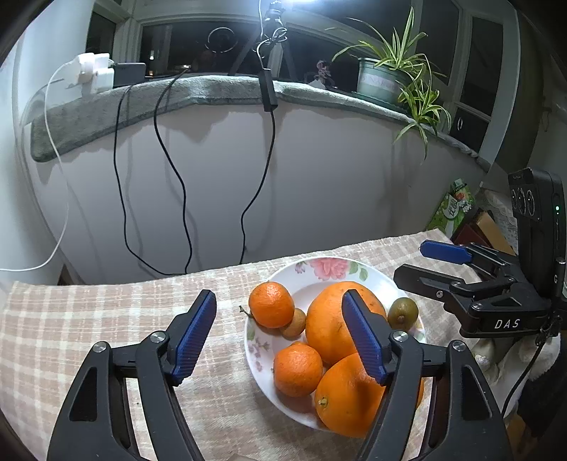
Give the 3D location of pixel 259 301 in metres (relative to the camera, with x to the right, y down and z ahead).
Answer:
(-0.014, 0.047, 0.154)

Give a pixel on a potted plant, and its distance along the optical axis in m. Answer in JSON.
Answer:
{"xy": [379, 78], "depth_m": 0.364}

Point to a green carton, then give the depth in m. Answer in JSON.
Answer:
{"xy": [452, 209], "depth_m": 0.620}

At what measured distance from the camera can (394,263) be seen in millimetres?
292

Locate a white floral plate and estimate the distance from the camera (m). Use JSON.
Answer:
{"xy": [330, 270], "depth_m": 0.229}

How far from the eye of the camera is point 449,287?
104 millimetres

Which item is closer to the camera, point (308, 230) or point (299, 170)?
point (299, 170)

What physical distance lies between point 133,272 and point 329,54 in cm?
123.8

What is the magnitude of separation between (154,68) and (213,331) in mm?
1162

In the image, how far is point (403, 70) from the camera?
0.316 metres

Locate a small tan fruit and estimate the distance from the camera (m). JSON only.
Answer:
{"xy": [294, 323], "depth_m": 0.172}

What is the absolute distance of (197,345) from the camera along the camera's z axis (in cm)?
8.2

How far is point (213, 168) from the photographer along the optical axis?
338 millimetres

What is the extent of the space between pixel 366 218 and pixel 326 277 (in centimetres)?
40.0

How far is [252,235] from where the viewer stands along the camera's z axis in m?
0.469

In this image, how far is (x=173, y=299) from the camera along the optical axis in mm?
200

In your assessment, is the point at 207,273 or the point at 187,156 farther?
the point at 187,156

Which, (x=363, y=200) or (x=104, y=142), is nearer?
(x=104, y=142)

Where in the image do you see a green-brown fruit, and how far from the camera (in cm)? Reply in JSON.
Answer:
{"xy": [403, 312], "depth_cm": 16.9}

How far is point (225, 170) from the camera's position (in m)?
0.349

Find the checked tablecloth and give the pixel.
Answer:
[89, 319]

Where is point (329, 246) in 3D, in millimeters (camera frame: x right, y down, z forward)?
(139, 30, 589)

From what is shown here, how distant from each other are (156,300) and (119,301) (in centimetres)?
4.4
